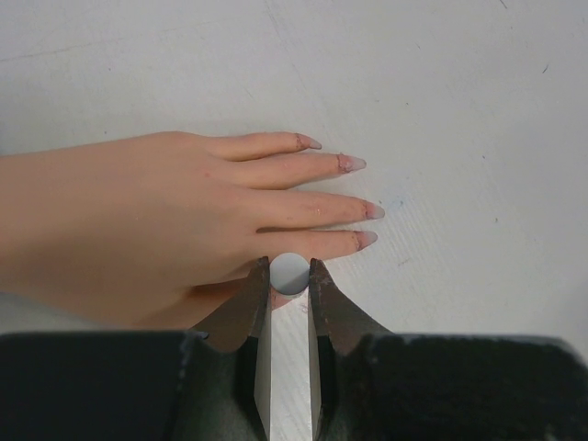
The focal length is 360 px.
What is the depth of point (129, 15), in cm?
19.1
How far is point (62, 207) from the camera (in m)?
0.126
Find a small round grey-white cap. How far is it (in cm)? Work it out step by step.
Position in the image: (288, 268)
Opposite edges: (289, 253), (289, 295)
Apparent size = 295 − 253 = 42 px
True size ≈ 1.5 cm
Distance from the camera = focal length × true size ÷ apparent size = 360 × 1.5 ÷ 42 = 12.9 cm
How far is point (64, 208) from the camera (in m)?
0.126
